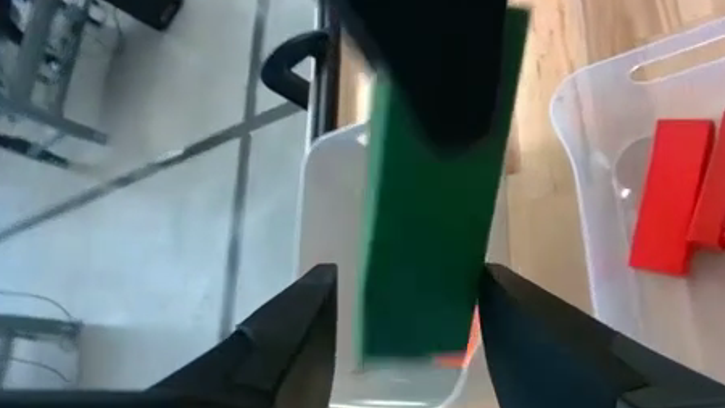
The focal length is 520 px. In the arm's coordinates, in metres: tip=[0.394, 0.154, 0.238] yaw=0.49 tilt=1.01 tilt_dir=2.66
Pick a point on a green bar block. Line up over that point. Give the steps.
Green bar block: pixel (430, 197)
Going straight down, the gripper lands at: (416, 291)
Gap right in the picture ≈ 0.017 m
Gap up in the picture ≈ 0.010 m
Picture right, in the arm's axes = (cos(yaw), sin(yaw)) = (cos(0.49), sin(0.49)) = (0.882, 0.471)
Picture up, in the arm's axes = (-sin(yaw), cos(yaw)) = (-0.471, 0.882)
Move = gap right × picture right + gap up × picture up = 0.017 × (0.882, 0.471) + 0.010 × (-0.471, 0.882) = (0.010, 0.017) m
Target = tip + move = (0.394, 0.154) + (0.010, 0.017) = (0.404, 0.171) m
Distance to move = √(0.010² + 0.017²) = 0.01972 m
Lined up before moving (within 0.02 m)? 0.01972 < 0.02, so yes
